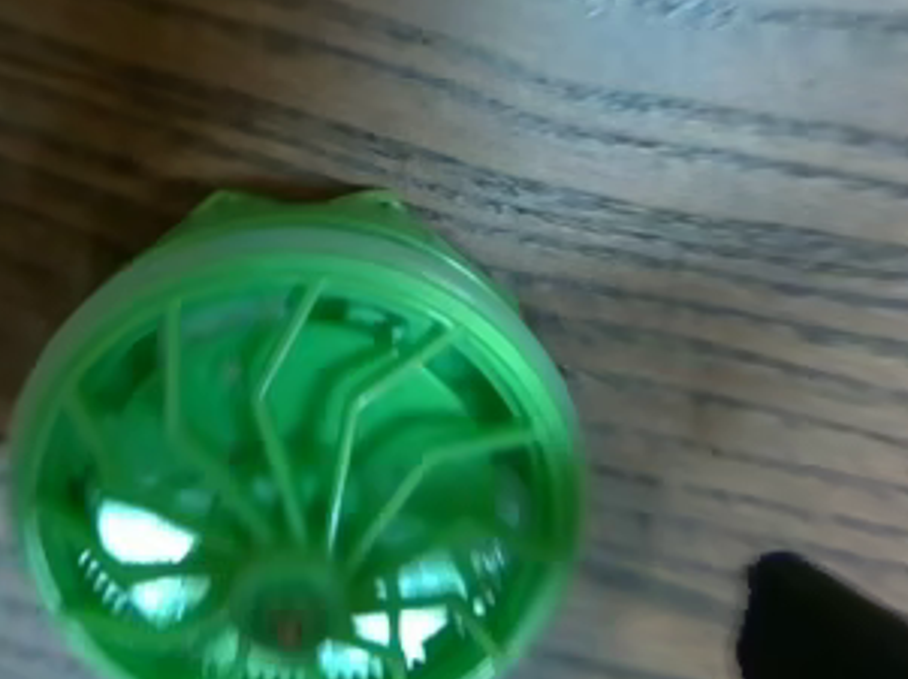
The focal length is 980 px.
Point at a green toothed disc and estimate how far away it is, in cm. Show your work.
Location: (297, 463)
Opposite edges: (106, 287), (494, 675)
Size in pixels = √((494 - 106)² + (675 - 287)²) = 549 px
True size ≈ 5.0 cm
Depth = focal length · true size / size in pixels = 980 · 5.0 / 549 = 8.9 cm
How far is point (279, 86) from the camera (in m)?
0.098
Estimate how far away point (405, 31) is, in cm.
9.7
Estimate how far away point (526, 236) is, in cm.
10.3
